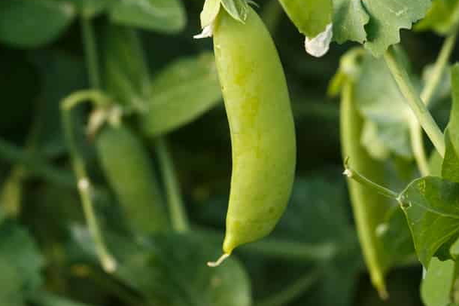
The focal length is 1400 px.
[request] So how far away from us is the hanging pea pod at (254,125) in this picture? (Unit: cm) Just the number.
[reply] 38.4
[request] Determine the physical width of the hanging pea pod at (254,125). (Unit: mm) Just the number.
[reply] 17
